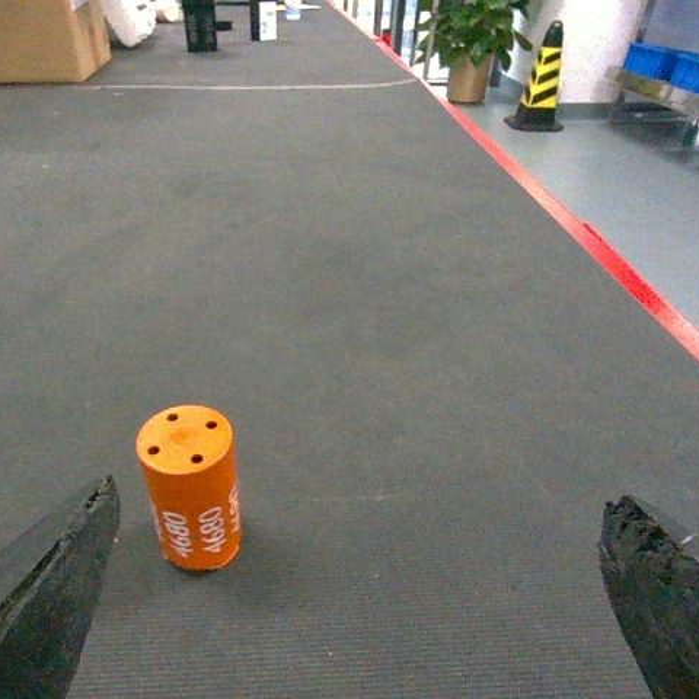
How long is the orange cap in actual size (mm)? 89 millimeters.
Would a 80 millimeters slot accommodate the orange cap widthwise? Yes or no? Yes.
